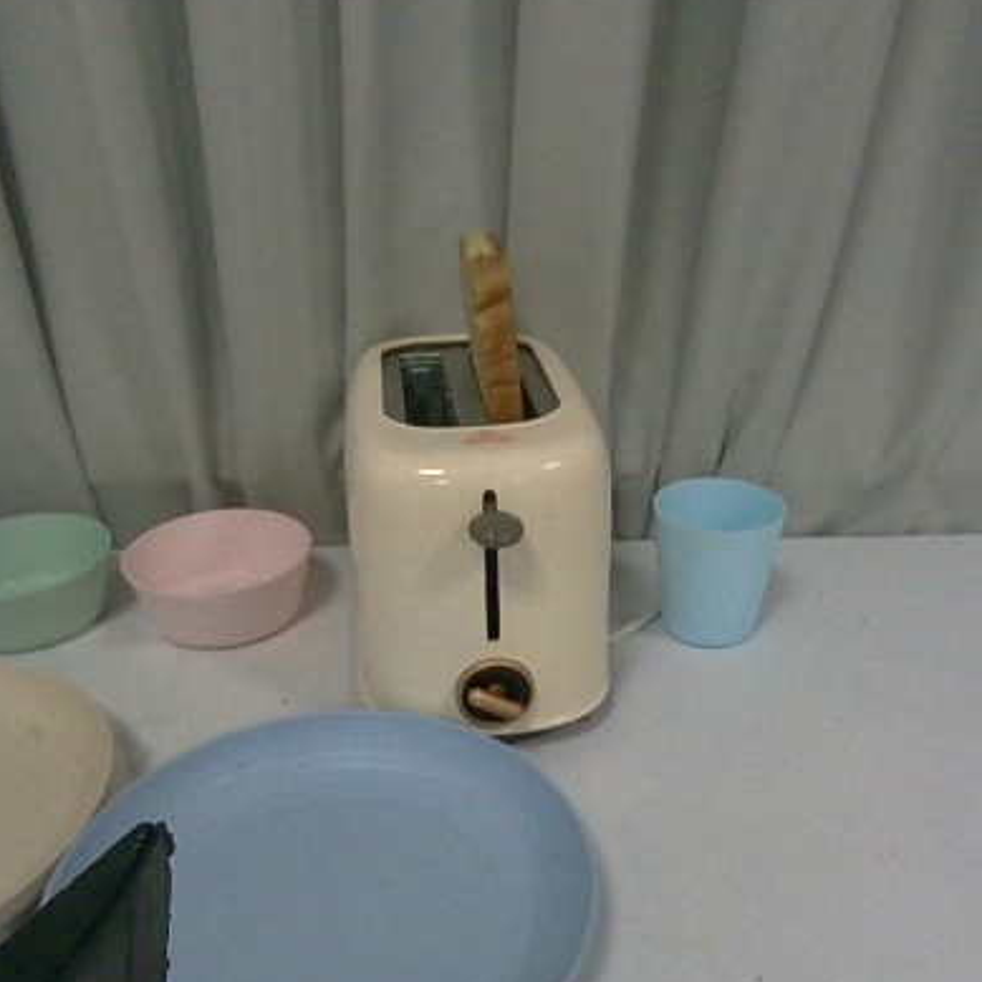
In the wrist view, how should the gripper be shifted to sit in line with the blue plate at column 334, row 917?
a: left: 62 mm / up: 258 mm b: right: 62 mm / up: 258 mm c: right: 62 mm / down: 258 mm d: left: 62 mm / down: 258 mm
d
What's the remaining forward stroke to the blue plate at column 334, row 917?
a: 50 mm b: 106 mm c: 24 mm d: 225 mm
d
